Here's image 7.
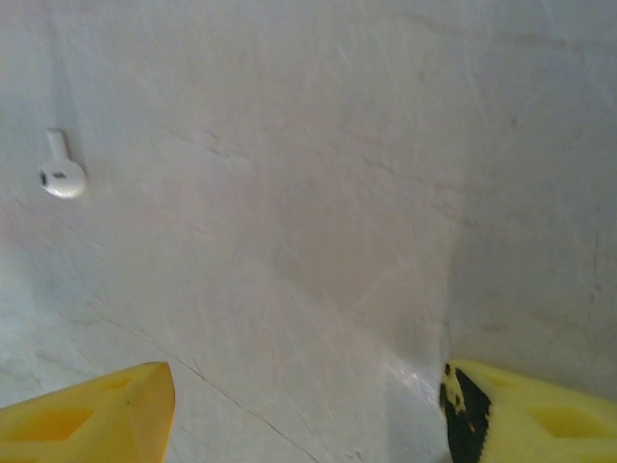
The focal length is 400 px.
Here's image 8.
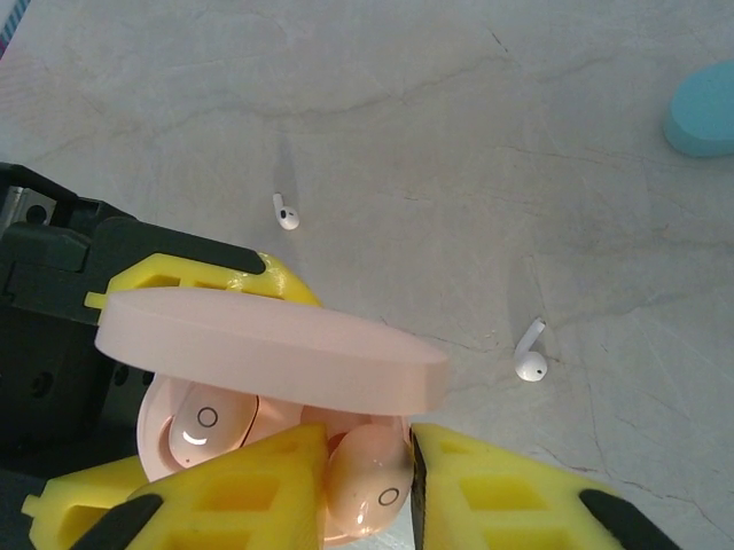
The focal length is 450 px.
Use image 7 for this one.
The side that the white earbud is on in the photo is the left.
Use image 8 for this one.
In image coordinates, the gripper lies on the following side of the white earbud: left.
